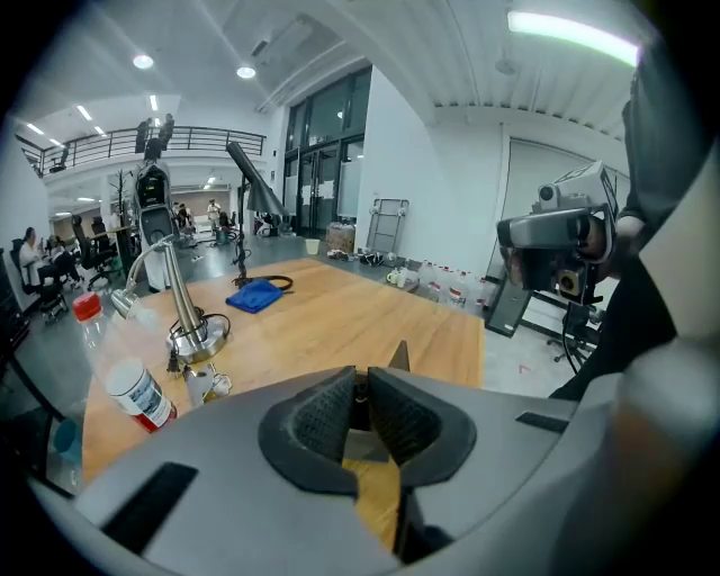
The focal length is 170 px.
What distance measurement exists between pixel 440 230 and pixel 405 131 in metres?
1.779

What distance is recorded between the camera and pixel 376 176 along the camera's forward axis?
2.689 meters

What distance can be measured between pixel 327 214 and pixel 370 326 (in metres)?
4.111

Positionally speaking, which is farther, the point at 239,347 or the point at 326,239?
the point at 326,239

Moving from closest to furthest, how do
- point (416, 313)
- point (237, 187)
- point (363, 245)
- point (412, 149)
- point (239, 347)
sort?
point (239, 347) < point (416, 313) < point (412, 149) < point (363, 245) < point (237, 187)

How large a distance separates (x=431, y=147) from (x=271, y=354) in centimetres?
310.9

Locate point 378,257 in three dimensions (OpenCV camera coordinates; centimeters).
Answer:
(30.3, -47.9, 276.0)

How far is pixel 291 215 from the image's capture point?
15.680 ft

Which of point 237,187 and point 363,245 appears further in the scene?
point 237,187

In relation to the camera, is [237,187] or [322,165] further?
[237,187]

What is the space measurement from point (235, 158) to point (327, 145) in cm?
431.7

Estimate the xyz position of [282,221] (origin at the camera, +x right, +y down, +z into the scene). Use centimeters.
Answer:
(-245.0, -206.8, 492.7)

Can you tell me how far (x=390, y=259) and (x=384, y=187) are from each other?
126.9 cm

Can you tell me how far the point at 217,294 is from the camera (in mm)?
509

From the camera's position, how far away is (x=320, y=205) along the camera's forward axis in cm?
408.3

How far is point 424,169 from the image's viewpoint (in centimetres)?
221.3

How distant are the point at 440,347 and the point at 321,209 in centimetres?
443.4

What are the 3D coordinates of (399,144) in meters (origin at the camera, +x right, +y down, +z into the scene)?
(0.656, -2.342, 2.288)

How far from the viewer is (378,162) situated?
2.588 meters

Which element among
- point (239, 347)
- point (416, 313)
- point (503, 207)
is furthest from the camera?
point (503, 207)

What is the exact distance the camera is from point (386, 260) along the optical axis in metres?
2.745

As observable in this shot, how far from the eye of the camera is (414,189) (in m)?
2.391

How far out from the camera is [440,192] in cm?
218.7
